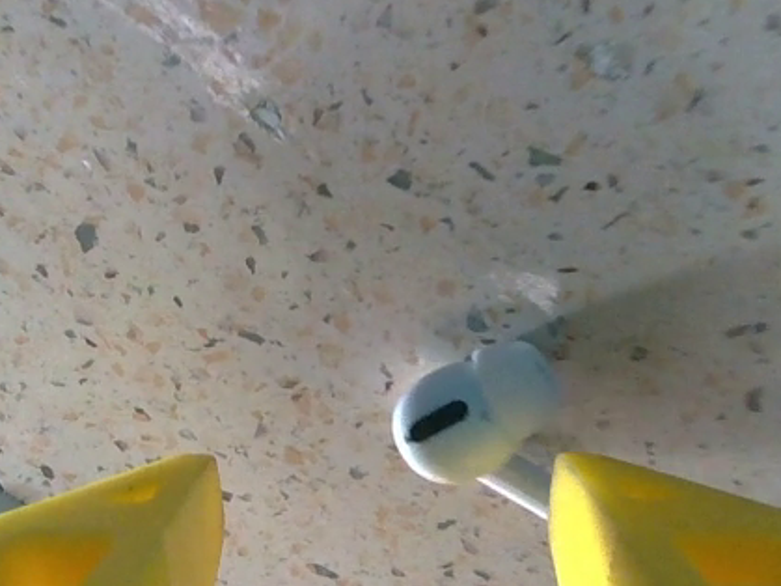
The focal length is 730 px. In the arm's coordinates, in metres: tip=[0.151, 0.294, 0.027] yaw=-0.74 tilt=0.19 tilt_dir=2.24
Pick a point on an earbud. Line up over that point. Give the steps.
Earbud: pixel (474, 411)
Where the gripper would land: (395, 444)
Offset right in the picture ≈ 0.010 m
Offset up in the picture ≈ 0.008 m
Picture right, in the arm's axes = (cos(yaw), sin(yaw)) = (cos(-0.74), sin(-0.74)) = (0.738, -0.674)
Picture up, in the arm's axes = (-sin(yaw), cos(yaw)) = (0.674, 0.738)
Move = offset right × picture right + offset up × picture up = 0.010 × (0.738, -0.674) + 0.008 × (0.674, 0.738) = (0.013, -0.001) m
New position = tip + move = (0.151, 0.294) + (0.013, -0.001) = (0.164, 0.293) m
Length of the move = √(0.013² + (-0.001)²) = 0.013 m
Lined up to begin with (within 0.02 m)? 0.013 < 0.02, so yes
